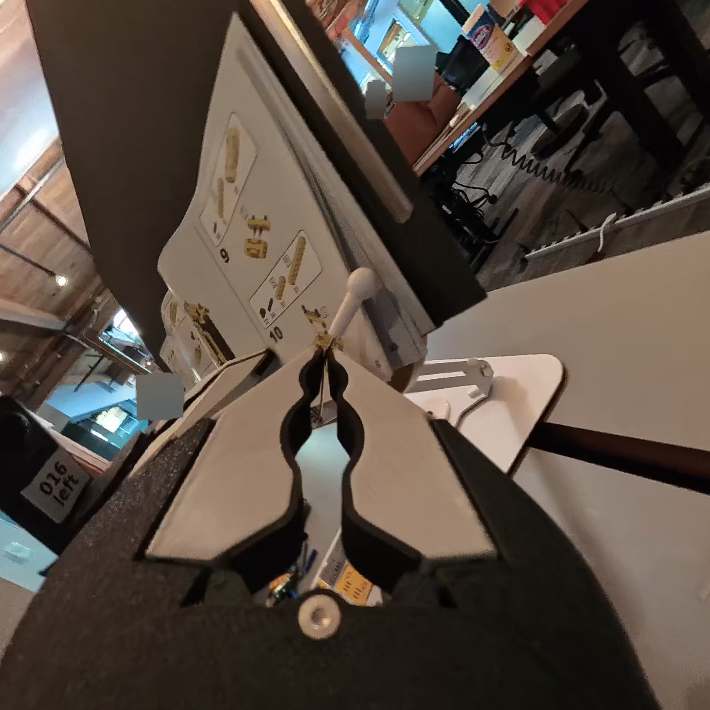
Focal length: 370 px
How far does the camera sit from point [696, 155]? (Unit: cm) 156 centimeters
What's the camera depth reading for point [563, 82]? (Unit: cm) 170 centimeters
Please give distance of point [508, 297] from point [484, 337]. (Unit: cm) 6 centimeters
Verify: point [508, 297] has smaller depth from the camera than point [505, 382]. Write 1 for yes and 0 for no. 0
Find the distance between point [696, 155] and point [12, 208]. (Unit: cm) 486 centimeters
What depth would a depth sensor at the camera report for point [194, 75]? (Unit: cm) 16 centimeters
